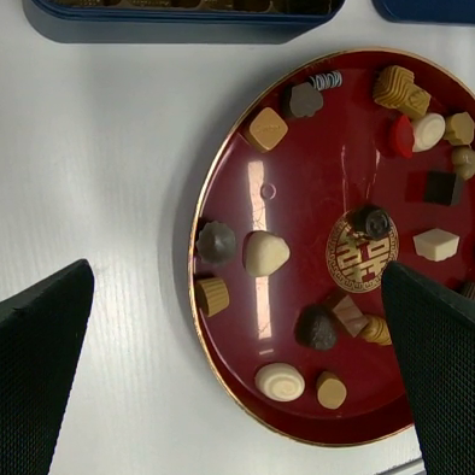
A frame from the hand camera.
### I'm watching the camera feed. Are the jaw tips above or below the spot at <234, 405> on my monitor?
above

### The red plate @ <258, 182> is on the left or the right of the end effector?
right

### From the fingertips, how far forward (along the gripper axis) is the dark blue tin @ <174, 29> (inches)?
approximately 6.8 inches

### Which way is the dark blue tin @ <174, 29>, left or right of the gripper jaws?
left

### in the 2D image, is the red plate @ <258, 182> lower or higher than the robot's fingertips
higher

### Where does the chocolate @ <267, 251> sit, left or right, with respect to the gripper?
right

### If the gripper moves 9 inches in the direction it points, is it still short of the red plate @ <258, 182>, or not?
no

